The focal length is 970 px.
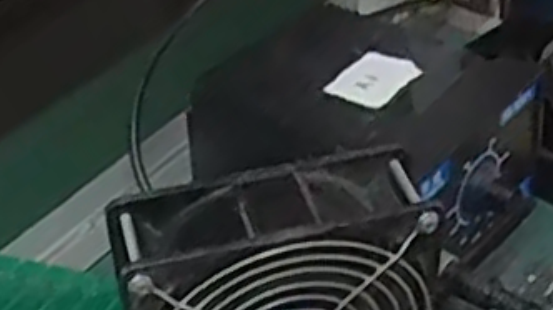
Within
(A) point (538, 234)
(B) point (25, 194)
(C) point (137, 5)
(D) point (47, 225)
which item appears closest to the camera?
(A) point (538, 234)

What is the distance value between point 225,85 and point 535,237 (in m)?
0.183

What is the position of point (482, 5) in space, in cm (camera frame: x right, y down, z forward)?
(15.1, -10.9, 71.5)

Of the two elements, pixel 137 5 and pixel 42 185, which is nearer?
pixel 42 185

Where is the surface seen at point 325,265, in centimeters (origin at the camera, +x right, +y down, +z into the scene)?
(1.8, 4.0, 35.4)

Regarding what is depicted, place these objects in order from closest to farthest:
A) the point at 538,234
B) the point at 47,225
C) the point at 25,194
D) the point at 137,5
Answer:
the point at 538,234 < the point at 47,225 < the point at 25,194 < the point at 137,5

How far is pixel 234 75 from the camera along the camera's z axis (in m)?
0.481

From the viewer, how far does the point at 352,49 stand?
1.616ft

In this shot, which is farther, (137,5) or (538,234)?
(137,5)

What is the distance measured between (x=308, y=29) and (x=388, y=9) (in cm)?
14.8

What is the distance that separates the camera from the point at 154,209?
1.205ft

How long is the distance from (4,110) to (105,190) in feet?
1.003

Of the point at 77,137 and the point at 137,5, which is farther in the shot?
the point at 137,5

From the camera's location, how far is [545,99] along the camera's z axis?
502 mm

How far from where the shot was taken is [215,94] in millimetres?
479

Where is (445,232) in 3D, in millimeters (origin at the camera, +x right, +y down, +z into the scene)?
(80, 37, 457)

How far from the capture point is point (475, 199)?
1.483ft

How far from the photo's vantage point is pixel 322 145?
0.443 metres

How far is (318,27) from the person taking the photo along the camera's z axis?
52.0cm

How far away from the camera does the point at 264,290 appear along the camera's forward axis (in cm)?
35.2

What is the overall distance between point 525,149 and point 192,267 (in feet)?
0.785

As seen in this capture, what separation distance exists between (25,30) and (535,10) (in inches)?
17.58

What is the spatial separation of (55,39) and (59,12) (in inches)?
0.93
